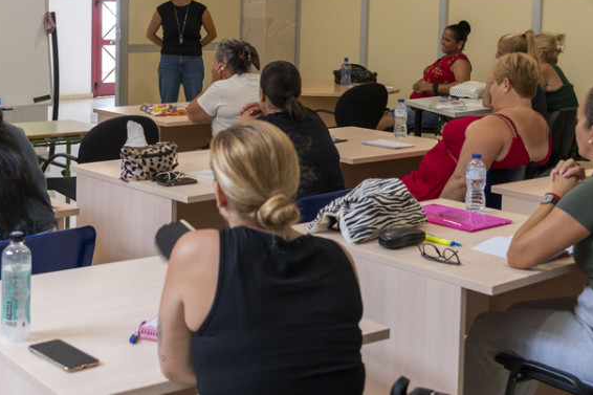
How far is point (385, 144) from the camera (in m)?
5.09
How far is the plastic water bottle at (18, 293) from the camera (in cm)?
216.6
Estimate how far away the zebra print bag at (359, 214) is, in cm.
300.6
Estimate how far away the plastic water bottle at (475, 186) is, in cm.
361.1
